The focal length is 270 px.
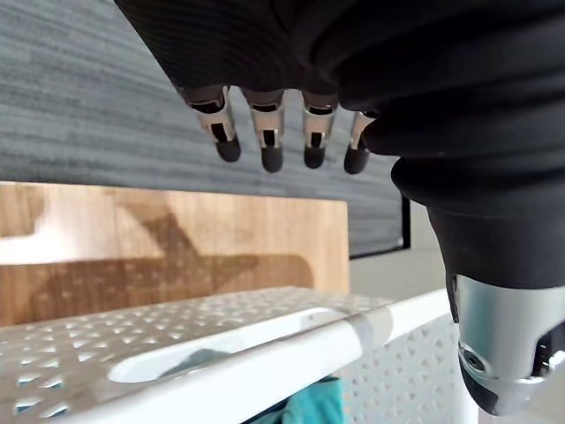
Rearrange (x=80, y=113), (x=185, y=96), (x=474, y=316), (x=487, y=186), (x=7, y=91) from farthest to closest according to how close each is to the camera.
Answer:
(x=80, y=113) > (x=7, y=91) > (x=185, y=96) > (x=474, y=316) > (x=487, y=186)

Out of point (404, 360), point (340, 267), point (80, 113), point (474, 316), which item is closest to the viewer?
point (474, 316)

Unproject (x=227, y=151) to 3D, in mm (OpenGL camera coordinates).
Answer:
(-39, 44, -169)

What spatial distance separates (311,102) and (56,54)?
23.21 inches

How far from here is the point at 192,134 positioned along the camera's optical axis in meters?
0.64

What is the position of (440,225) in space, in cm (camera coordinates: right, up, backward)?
(3.6, -0.1, -6.4)

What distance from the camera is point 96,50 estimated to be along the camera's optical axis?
508 mm

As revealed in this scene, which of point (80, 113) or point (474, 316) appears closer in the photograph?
point (474, 316)

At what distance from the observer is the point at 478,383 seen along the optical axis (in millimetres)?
71

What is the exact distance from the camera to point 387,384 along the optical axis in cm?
17.1

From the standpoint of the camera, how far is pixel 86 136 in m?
0.49

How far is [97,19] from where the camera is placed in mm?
511

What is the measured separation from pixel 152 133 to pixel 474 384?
654 mm

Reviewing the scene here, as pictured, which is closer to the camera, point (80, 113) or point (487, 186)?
point (487, 186)

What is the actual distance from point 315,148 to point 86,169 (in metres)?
0.51

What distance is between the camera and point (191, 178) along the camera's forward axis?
2.088 feet

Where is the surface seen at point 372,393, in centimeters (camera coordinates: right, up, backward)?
(5.5, -11.3, -17.6)

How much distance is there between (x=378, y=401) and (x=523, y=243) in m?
0.17

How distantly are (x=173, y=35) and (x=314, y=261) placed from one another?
0.23 metres

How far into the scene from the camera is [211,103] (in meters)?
0.12

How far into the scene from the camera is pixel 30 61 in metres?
0.44

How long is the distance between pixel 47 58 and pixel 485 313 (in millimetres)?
674

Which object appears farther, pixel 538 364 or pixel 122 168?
pixel 122 168
